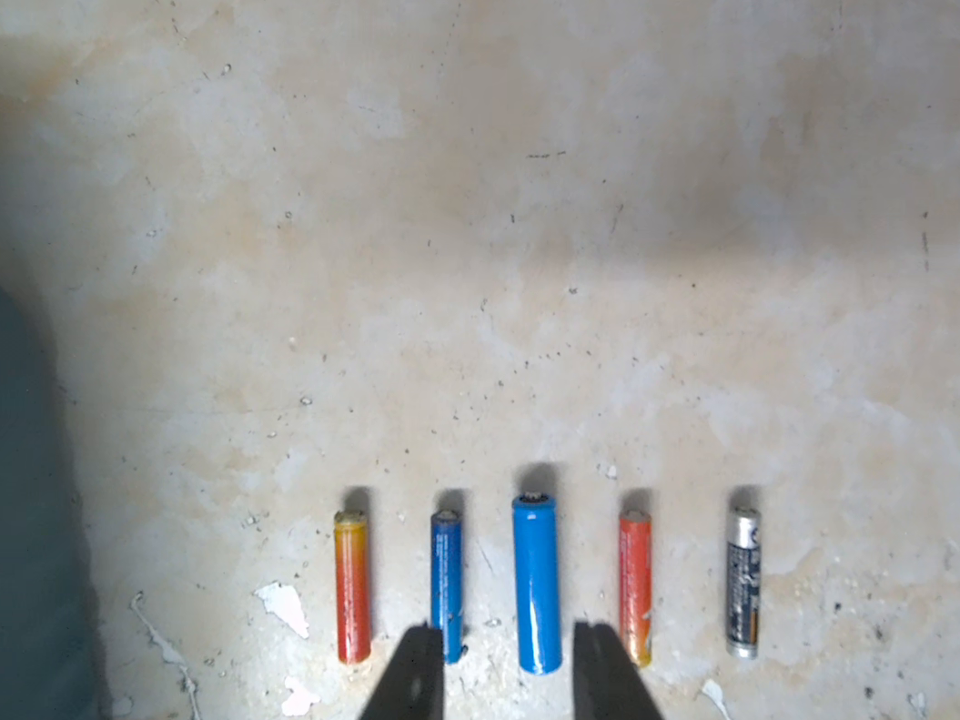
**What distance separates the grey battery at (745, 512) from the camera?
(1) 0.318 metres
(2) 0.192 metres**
(2)

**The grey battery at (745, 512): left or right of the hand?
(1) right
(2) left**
(1)

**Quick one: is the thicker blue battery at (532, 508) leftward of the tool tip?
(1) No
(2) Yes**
(1)

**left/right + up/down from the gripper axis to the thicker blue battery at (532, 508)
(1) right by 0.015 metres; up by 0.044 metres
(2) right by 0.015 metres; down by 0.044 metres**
(2)

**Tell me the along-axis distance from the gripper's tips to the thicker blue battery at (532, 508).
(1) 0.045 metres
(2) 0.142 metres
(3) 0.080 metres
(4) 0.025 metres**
(3)

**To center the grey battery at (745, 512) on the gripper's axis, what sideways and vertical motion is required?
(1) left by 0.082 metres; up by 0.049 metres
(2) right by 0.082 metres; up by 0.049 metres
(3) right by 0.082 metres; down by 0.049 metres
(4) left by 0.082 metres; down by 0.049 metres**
(3)

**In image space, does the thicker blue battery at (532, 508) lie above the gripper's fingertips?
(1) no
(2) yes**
(2)

